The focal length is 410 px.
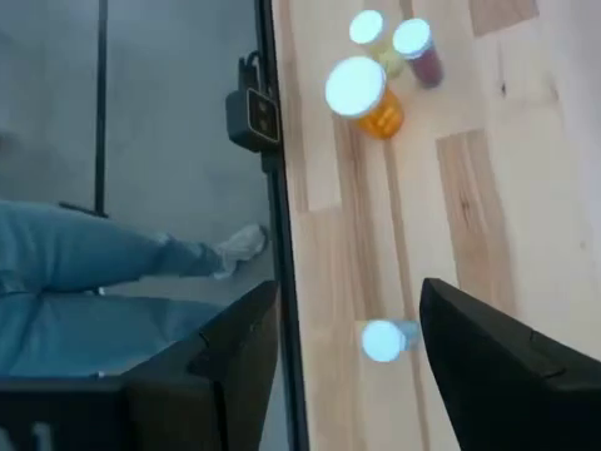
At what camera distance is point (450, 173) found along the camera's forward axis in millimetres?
314

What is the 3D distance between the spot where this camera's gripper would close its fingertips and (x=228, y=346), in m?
0.048

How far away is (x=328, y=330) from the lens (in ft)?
1.142

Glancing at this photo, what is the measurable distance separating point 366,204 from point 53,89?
210.0cm

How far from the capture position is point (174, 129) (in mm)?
1527

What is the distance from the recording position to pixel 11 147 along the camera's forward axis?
204.7 cm

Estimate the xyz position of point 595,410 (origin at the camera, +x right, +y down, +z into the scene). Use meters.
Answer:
(0.035, 0.022, 0.046)

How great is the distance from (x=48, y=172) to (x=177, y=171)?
0.781 metres

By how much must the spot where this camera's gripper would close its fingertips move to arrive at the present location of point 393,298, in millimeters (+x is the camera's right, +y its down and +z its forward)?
(60, 40, 214)

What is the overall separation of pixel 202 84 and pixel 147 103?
290 mm

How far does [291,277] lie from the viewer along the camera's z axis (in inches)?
14.73

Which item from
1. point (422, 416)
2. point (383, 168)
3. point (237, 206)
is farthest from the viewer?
point (237, 206)

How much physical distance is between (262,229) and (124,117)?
859mm

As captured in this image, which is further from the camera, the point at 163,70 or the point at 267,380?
the point at 163,70

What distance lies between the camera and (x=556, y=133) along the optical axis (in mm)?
279

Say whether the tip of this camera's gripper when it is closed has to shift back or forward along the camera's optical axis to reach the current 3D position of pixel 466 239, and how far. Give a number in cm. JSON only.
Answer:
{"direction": "forward", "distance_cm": 19.2}

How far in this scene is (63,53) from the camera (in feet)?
6.361

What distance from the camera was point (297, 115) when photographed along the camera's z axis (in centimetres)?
39.5

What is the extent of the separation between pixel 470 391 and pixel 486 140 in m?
0.269

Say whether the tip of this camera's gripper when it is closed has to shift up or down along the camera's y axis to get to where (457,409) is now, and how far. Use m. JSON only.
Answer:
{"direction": "down", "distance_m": 0.019}

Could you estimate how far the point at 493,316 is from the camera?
0.259 feet

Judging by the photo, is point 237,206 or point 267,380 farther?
point 237,206

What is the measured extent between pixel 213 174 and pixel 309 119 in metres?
1.062

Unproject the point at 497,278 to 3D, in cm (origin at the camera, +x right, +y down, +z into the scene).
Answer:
(14.2, 3.8, 28.7)

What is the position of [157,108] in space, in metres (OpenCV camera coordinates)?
(-0.555, -0.455, 1.592)

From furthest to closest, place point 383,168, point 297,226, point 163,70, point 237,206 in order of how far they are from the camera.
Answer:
point 163,70 > point 237,206 > point 297,226 > point 383,168

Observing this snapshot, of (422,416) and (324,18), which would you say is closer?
(422,416)
